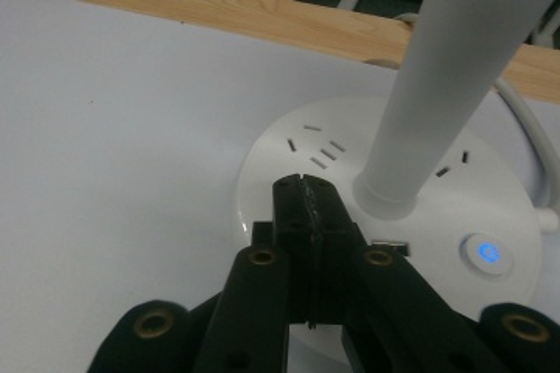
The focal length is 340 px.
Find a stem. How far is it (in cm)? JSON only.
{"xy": [436, 94], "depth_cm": 8.1}
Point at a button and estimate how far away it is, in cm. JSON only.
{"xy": [487, 252], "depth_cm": 11.6}
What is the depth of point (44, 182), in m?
0.169
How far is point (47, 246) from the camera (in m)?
0.150
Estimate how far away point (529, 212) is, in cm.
12.6
